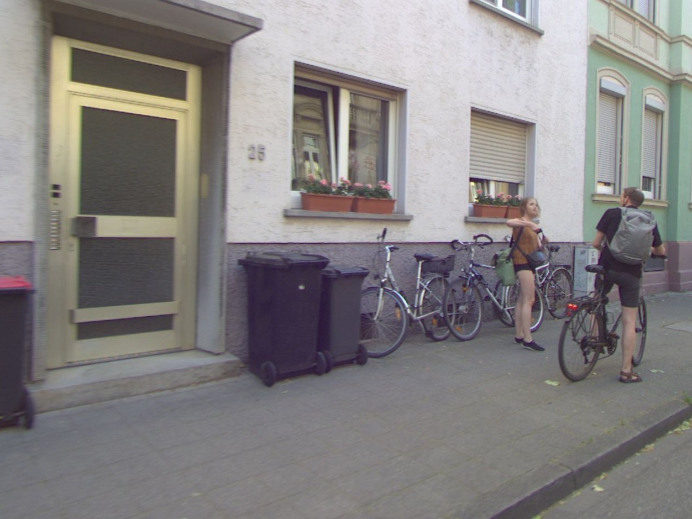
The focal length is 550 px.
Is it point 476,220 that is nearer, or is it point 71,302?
point 71,302

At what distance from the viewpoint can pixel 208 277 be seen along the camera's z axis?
4.90 metres

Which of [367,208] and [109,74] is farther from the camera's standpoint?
[367,208]

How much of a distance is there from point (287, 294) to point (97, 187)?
5.70 feet

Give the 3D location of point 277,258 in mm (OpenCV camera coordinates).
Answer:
(-564, -14, 4528)

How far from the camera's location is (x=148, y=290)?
4704 mm

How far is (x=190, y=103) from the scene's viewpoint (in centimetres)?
483

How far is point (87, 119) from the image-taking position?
169 inches

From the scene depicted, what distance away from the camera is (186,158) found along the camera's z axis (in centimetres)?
487

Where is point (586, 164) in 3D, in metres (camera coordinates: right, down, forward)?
(4.02, -1.52, 9.05)

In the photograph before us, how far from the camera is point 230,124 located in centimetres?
484

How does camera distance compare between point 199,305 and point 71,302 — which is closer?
point 71,302

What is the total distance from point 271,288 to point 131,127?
5.70 ft

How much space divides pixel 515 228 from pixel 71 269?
460cm

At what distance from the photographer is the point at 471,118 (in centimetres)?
708

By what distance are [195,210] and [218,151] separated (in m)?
0.57

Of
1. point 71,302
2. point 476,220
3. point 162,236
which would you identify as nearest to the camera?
point 71,302

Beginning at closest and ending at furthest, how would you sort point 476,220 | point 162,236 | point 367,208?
point 162,236 < point 367,208 < point 476,220

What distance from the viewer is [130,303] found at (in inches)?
181

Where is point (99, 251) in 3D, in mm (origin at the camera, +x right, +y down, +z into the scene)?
(-1995, -68, 4476)

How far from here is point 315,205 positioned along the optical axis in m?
5.43

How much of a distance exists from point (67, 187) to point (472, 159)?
503 cm

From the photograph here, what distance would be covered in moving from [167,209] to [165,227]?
0.15 meters
